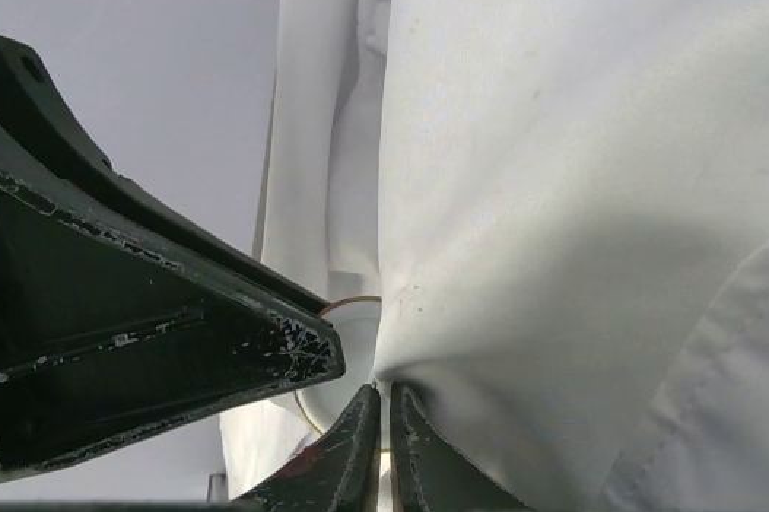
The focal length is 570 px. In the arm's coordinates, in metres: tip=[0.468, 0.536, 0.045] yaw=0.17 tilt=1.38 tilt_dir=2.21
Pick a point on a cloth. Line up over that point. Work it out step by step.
Cloth: at (619, 197)
Spot straight below the gripper: (413, 390)
Offset right in the picture ≈ 0.080 m
Offset up in the picture ≈ 0.024 m
Picture right, in the arm's axes = (cos(yaw), sin(yaw)) = (cos(0.17), sin(0.17)) = (0.986, 0.169)
Picture up, in the arm's axes = (-sin(yaw), cos(yaw)) = (-0.169, 0.986)
Move = offset right × picture right + offset up × picture up = 0.080 × (0.986, 0.169) + 0.024 × (-0.169, 0.986) = (0.075, 0.037) m
Goal = tip + move = (0.468, 0.536) + (0.075, 0.037) = (0.543, 0.573) m
Length of the move = √(0.075² + 0.037²) = 0.084 m
Lined up already (within 0.02 m)? 0.084 ≥ 0.02, so no
